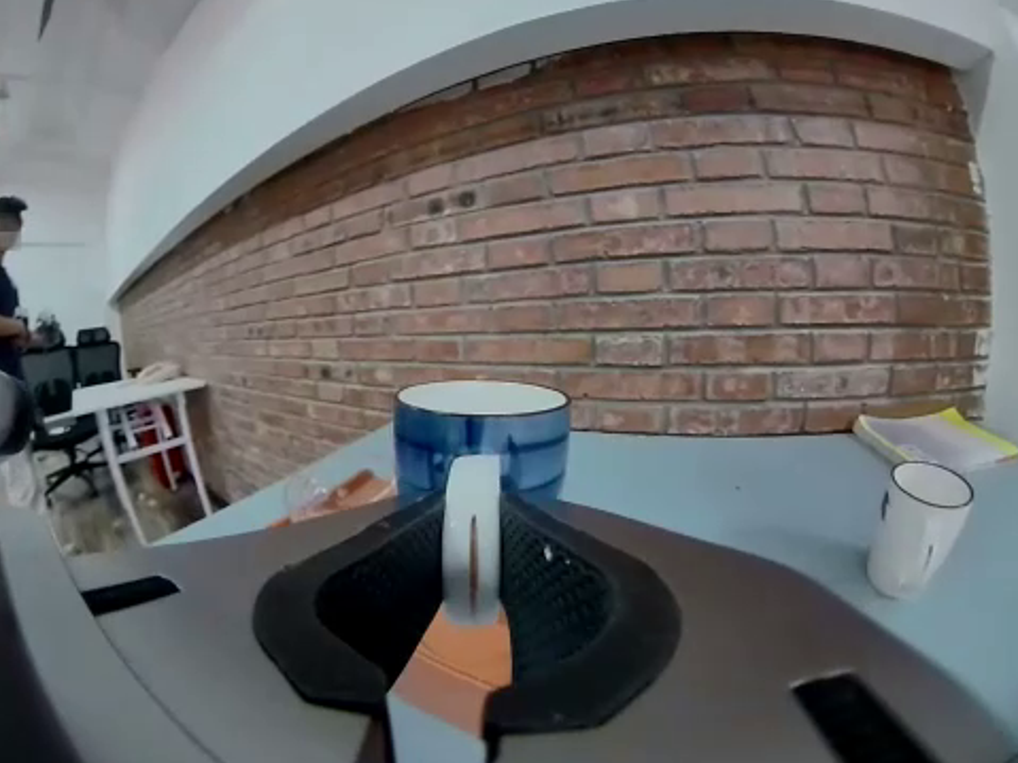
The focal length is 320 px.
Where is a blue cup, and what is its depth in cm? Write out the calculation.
Location: (443, 421)
Edge pixels: (394, 441), (568, 436)
Size in the image = √((568 - 394)² + (441 - 436)²) = 174 px
Real size ≈ 6.6 cm
Depth = focal length × real size / size in the image = 320 × 6.6 / 174 = 12.1 cm
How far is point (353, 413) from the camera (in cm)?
78.0
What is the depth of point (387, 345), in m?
0.706
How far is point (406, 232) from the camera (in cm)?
65.1
